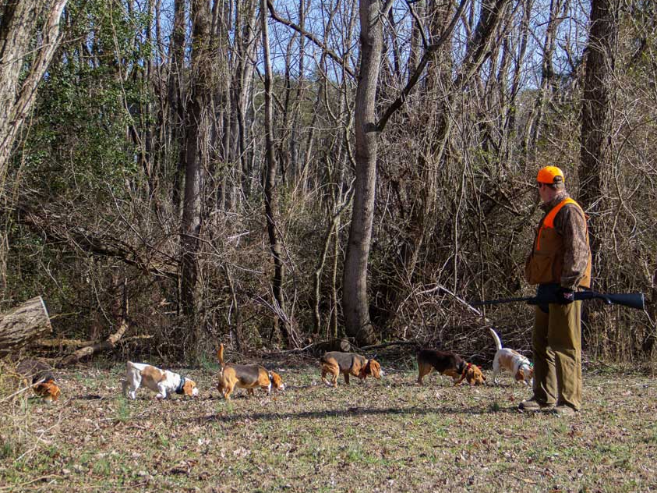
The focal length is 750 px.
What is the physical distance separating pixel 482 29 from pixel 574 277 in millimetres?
6981

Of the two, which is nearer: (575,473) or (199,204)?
(575,473)

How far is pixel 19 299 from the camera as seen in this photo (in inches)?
495

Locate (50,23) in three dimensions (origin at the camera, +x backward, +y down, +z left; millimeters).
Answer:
(-9207, -2754, 3431)

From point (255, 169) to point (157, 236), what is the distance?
10.3m

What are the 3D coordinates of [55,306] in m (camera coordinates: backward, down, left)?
(-12.66, 1.02, 4.62)

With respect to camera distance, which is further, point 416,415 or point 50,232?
point 50,232

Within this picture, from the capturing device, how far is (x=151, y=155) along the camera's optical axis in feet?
55.0

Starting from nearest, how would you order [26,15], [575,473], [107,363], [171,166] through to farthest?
[575,473] → [26,15] → [107,363] → [171,166]

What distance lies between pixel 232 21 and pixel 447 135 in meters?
8.61

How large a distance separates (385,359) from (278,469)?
5624mm

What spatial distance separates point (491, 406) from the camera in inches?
315

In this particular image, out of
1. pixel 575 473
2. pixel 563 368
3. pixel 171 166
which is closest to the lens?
pixel 575 473

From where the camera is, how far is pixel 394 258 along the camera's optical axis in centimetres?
1264

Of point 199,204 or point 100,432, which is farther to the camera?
point 199,204

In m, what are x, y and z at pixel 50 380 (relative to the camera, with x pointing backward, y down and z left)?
(-8.13, 1.45, 3.02)

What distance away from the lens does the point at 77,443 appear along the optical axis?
6494 mm

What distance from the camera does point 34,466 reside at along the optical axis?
585cm

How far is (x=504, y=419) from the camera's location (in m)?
7.46

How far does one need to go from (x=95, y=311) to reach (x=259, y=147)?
13.1 meters

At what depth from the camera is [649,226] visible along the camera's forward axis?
35.5 feet

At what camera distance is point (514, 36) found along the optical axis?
49.0ft

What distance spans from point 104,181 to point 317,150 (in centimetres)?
404
